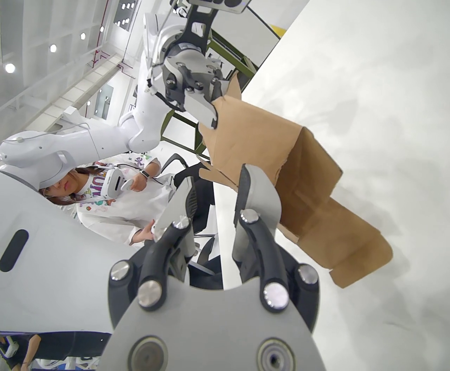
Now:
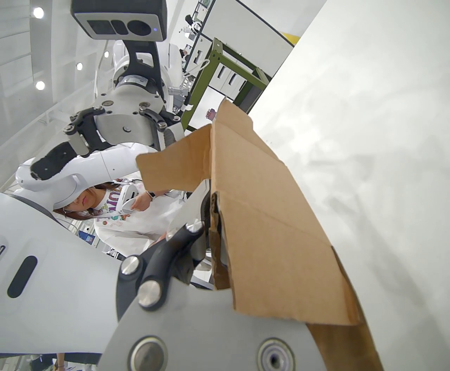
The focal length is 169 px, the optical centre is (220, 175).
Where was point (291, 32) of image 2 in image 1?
[278, 24]
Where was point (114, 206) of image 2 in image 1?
[98, 191]
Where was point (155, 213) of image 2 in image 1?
[142, 198]
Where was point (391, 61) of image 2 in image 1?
[370, 48]
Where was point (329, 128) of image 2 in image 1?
[316, 107]
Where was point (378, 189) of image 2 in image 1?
[357, 156]
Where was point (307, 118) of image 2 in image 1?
[296, 100]
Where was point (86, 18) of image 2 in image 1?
out of view
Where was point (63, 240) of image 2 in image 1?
[54, 216]
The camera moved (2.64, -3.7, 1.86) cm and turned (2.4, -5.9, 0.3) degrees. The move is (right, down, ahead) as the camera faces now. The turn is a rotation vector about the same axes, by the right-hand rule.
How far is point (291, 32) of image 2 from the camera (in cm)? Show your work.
In image 1: (278, 24)
Lens distortion: too large to triangulate
Depth by eye ≈ 144.4 cm
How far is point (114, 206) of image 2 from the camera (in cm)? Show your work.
In image 1: (98, 191)
Lens distortion: small
Without the rotation = (98, 191) rotated by (-2.4, 5.9, -0.3) degrees = (122, 197)
Shift in y = 197 − 206 = -9 px, too small to triangulate
Depth by eye ≈ 80.4 cm
